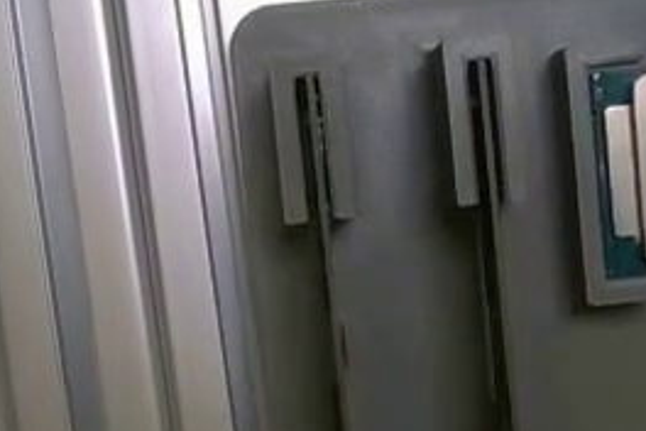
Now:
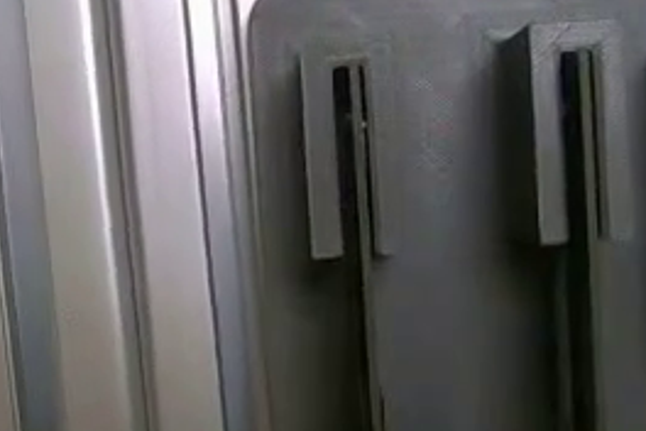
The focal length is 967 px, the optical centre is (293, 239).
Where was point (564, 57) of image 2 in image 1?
[469, 64]
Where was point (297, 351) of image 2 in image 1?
[279, 301]
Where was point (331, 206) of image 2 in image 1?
[298, 185]
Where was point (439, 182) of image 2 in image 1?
[384, 164]
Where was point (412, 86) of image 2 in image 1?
[360, 90]
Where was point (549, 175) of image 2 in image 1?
[462, 153]
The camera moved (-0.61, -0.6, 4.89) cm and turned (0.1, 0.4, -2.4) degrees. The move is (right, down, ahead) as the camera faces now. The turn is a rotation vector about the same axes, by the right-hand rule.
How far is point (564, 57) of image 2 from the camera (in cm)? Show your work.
Match in image 1: (469, 64)
Lens distortion: small
Corrected for the turn = (469, 64) rotated by (-0.1, -0.4, 2.4) degrees = (469, 73)
Parallax in x = 469 − 564 = -95 px
Pixels from centre = 469 − 293 = 176 px
Depth = (focal length × move right − pixels from centre × move ahead) / parallax = (967 × (-0.61) − 176 × 4.89) / (-95) = (-589.87 − 860.64) / (-95) = -1450.51 / (-95) = 15.3 cm
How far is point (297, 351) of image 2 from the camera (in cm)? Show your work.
Match in image 1: (279, 301)
Lens distortion: small
Corrected for the turn = (279, 301) rotated by (-0.1, -0.4, 2.4) degrees = (270, 302)
Parallax in y = 302 − 351 = -49 px
Pixels from centre = 302 − 239 = 63 px
Depth = (focal length × move down − pixels from centre × move ahead) / parallax = (967 × (-0.6) − 63 × 4.89) / (-49) = (-580.2 − 308.07) / (-49) = -888.27 / (-49) = 18.1 cm
